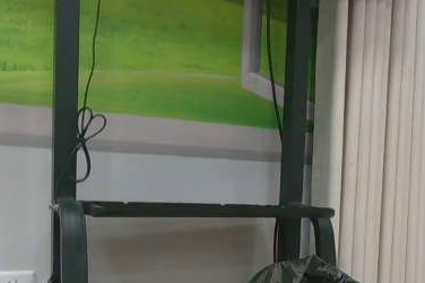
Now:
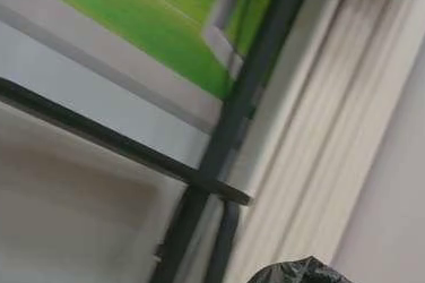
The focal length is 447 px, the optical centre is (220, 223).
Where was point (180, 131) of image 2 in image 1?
[255, 170]
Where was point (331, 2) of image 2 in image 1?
[343, 4]
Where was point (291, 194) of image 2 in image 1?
[372, 184]
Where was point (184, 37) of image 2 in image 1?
[229, 94]
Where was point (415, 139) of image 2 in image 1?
out of view
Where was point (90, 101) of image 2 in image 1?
[176, 178]
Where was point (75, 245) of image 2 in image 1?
out of view
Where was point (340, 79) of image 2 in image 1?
[378, 65]
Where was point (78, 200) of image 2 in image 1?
[195, 259]
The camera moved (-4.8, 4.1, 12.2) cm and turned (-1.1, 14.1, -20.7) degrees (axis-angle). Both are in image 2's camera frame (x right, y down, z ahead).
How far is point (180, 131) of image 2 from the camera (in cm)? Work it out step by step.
Match in image 1: (255, 170)
Lens distortion: small
With the camera's turn undone = (255, 170) rotated by (1.1, -14.1, 20.7) degrees = (165, 157)
Parallax in y = 157 - 131 = 26 px
Pixels from centre = 157 - 223 = -66 px
Depth = (focal length * move down - pixels from centre * move ahead) / parallax = (447 * 4.1 - (-66) * 12.2) / 26 = (1832.7 - (-805.2)) / 26 = 2637.9 / 26 = 101.5 cm
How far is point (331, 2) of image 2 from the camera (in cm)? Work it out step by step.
Match in image 1: (343, 4)
Lens distortion: small
With the camera's turn undone = (343, 4) rotated by (1.1, -14.1, 20.7) degrees = (300, 42)
Parallax in y = 42 - 2 = 40 px
Pixels from centre = 42 - 223 = -181 px
Depth = (focal length * move down - pixels from centre * move ahead) / parallax = (447 * 4.1 - (-181) * 12.2) / 40 = (1832.7 - (-2208.2)) / 40 = 4040.9 / 40 = 101.0 cm
